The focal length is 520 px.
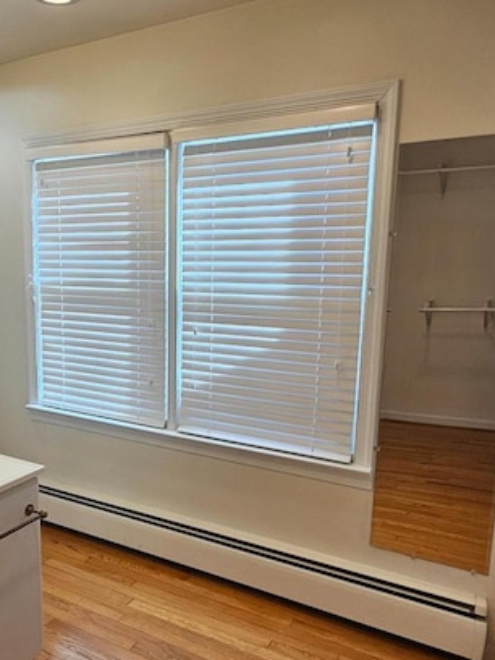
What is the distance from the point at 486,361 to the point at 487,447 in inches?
12.7

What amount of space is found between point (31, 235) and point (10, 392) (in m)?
0.94

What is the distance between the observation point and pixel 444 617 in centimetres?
205

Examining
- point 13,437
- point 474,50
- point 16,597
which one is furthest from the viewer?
point 13,437

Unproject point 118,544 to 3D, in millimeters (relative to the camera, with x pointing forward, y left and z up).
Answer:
(2656, 704, -1161)

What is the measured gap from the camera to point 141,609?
2.20 meters

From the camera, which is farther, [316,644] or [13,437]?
[13,437]

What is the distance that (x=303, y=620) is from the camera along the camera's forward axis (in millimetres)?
2233

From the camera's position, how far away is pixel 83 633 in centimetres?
202

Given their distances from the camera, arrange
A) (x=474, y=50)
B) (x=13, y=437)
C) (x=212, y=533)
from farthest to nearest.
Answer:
(x=13, y=437) → (x=212, y=533) → (x=474, y=50)

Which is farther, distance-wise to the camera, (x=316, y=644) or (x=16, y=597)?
(x=316, y=644)

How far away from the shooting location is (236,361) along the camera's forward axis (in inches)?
94.4

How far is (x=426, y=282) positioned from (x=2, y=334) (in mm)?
2281

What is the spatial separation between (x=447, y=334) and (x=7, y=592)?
184 cm

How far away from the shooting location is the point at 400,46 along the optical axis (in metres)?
2.04

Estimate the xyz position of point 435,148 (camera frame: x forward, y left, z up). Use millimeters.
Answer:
(2066, -655, 646)

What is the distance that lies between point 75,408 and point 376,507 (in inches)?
64.1

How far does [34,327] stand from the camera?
2838mm

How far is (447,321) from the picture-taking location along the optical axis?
2.13 metres

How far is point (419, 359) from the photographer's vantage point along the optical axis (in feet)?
7.06

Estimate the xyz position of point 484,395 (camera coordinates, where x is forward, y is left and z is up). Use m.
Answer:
(2.09, -0.86, -0.26)

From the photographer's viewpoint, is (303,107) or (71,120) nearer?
(303,107)

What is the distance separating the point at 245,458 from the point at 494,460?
984 mm
